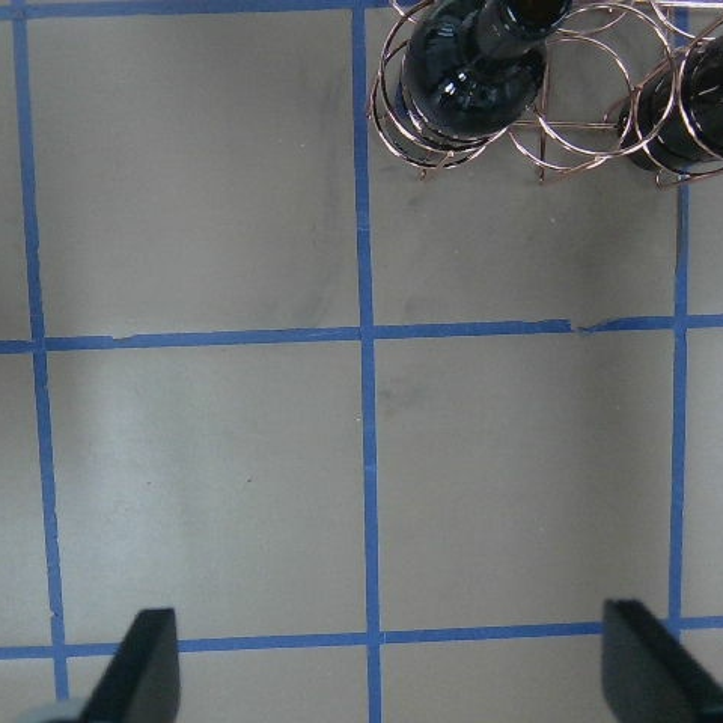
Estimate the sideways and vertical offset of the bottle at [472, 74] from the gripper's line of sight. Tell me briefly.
Translate 5 cm to the right and 18 cm up.
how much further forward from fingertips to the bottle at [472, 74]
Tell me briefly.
About 19 cm.
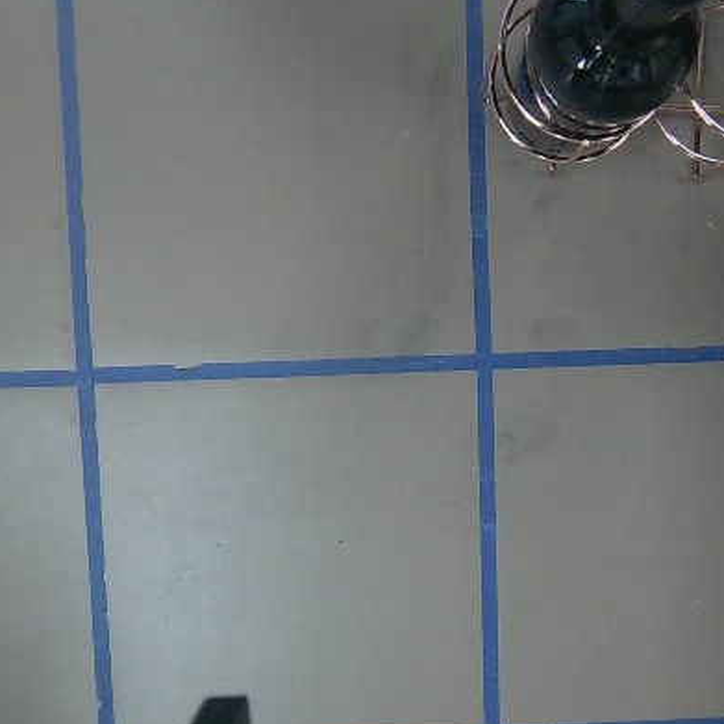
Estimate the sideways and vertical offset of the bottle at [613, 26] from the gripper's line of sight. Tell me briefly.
Translate 5 cm to the right and 18 cm up.
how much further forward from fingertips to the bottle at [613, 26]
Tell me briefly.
About 19 cm.
